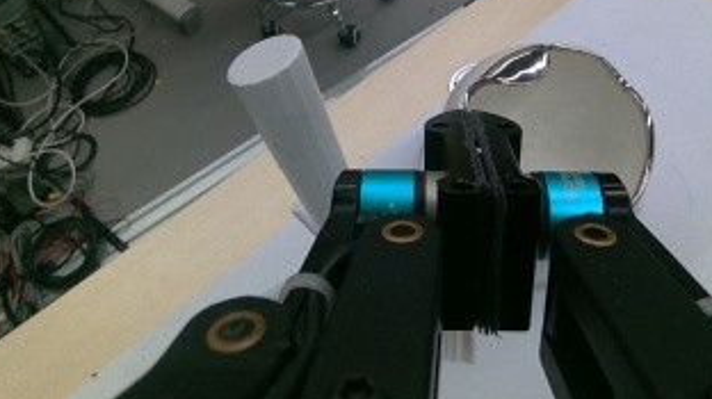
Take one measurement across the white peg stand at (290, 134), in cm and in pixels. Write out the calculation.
Actual size ~ 1.8 cm
Opposite edges: (267, 147), (328, 115)
Size in the image = sqrt((328 - 267)**2 + (147 - 115)**2) = 69 px
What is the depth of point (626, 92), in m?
0.319
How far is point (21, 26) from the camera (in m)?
1.288
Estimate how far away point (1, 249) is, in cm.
106.1
